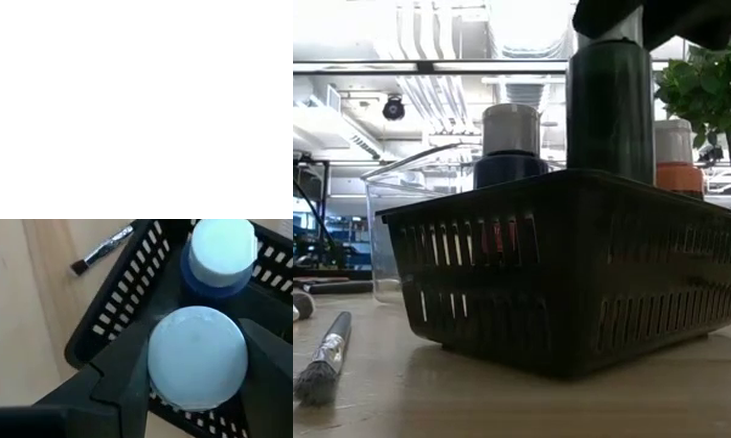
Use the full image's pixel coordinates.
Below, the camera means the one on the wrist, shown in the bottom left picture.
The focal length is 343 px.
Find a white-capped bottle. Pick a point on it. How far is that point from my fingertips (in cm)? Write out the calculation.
Where the fingertips would meet: at (201, 339), depth ≈ 10.9 cm
White-capped bottle: at (197, 357), depth ≈ 9.0 cm
Forward = object depth - fingertip depth = 9.0 - 10.9 = -1.9 cm
Right of the fingertips ≈ -0.3 cm
Down from the fingertips ≈ 0.1 cm
Total distance = √(forward² + right² + down²) = √((-1.9)² + (-0.3)² + 0.1²) = 1.9 cm
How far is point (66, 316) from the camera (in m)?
0.232
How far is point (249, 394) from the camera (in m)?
0.088
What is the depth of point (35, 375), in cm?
22.2
